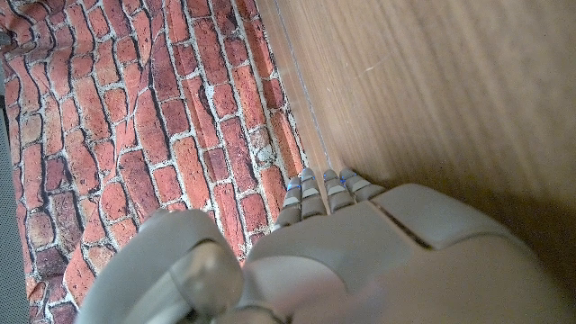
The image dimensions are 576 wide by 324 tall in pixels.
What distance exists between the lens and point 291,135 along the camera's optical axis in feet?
1.857

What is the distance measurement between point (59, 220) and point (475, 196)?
33.78 inches

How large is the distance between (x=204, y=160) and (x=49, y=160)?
46.5 cm

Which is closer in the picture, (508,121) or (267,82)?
(508,121)

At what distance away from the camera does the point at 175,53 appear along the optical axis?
55.5cm

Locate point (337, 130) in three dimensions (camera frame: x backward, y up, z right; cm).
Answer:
(-20.7, 3.6, 5.5)

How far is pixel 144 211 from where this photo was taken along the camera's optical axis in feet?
1.738

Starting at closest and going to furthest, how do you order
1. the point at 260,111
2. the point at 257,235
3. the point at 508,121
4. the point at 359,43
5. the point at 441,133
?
the point at 508,121 → the point at 441,133 → the point at 359,43 → the point at 257,235 → the point at 260,111

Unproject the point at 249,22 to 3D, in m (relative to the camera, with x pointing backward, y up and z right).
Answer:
(-0.608, 0.403, -0.103)

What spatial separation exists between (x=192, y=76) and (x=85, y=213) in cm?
47.1

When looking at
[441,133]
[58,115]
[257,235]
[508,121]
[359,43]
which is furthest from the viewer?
[58,115]

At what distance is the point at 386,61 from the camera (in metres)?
0.097

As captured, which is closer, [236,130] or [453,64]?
[453,64]

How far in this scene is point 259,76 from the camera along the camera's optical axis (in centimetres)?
57.5

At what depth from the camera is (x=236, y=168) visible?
1.775 feet

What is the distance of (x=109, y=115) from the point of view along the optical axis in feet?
1.982

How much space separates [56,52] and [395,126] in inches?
39.44

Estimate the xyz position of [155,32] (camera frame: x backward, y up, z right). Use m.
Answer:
(-0.593, 0.366, -0.380)

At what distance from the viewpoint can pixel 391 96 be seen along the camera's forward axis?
10.1 cm

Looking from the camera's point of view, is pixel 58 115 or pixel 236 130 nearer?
pixel 236 130

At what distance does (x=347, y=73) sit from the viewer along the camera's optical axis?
0.142 m

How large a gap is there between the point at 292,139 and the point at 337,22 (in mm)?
430

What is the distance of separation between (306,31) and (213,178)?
432mm
